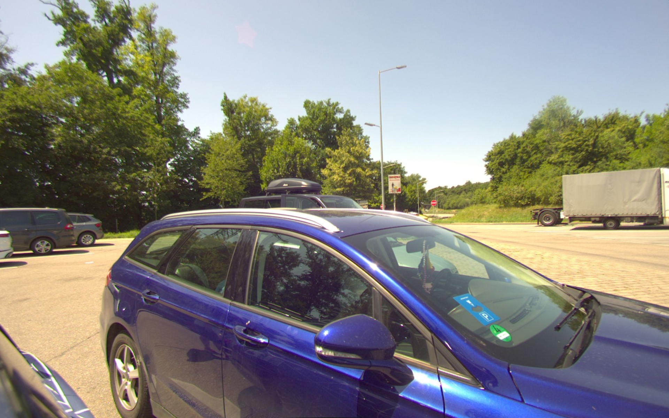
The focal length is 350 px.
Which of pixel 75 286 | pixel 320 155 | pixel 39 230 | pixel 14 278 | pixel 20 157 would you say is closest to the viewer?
pixel 75 286

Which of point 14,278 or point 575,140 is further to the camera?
point 575,140

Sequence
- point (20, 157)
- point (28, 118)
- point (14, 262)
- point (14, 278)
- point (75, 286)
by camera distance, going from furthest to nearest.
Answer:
point (28, 118) > point (20, 157) > point (14, 262) > point (14, 278) > point (75, 286)

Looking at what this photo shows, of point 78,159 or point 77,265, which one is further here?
point 78,159

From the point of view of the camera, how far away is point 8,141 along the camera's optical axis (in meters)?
20.9

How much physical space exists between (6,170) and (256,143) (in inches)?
1226

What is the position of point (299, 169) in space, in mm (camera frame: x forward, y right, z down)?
(34830, -2984, -3787)

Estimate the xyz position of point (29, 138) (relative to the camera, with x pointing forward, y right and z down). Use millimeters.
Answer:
(25673, -22152, -4992)

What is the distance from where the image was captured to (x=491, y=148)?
1989 inches

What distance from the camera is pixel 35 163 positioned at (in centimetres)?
2297

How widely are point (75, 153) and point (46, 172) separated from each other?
2.23 meters

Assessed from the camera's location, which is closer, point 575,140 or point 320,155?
point 575,140

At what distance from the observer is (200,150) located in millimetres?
42222

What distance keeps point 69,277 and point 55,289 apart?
5.14 feet

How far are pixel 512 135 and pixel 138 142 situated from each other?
45594 mm

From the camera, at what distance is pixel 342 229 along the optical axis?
8.48ft

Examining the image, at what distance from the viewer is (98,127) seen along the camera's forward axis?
100 ft

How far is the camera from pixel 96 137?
2496cm

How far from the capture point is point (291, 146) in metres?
37.1

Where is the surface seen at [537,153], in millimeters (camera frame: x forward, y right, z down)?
(47176, 28253, -7137)

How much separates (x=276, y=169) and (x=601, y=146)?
32.6m

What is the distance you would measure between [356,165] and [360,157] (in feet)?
3.06

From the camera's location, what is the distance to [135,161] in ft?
89.3
